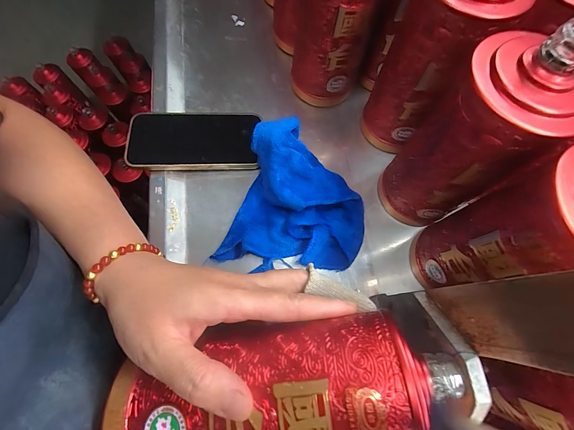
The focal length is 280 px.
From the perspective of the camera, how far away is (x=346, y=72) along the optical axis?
0.342 m

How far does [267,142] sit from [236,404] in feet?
0.718

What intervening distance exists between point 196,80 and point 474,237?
14.88 inches

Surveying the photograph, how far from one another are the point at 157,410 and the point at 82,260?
10.6cm

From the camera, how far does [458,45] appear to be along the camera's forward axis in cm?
22.8

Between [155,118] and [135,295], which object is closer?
[135,295]

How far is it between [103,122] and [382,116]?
33.18 inches

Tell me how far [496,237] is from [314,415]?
0.165 m

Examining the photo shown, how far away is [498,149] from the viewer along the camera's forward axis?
19.1 cm

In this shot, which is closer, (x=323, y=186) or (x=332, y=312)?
(x=332, y=312)

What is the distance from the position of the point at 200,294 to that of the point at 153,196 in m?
0.200

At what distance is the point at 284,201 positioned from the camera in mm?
294

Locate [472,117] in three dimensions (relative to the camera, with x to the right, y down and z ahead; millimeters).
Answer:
(125, -66, 190)

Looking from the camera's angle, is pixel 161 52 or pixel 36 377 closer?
pixel 36 377

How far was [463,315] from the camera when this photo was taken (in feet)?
0.570

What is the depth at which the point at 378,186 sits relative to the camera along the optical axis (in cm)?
34.1

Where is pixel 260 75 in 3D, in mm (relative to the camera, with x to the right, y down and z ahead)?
(-36, -192, 390)

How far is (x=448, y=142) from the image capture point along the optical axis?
0.218 meters

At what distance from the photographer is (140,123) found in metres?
0.341

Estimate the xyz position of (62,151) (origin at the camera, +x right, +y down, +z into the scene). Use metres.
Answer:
(-0.206, -0.058, 0.261)

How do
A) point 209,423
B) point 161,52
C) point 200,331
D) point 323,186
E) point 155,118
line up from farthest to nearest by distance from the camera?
point 161,52
point 155,118
point 323,186
point 200,331
point 209,423

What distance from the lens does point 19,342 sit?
15.7 cm

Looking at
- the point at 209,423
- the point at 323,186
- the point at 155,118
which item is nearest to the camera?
the point at 209,423
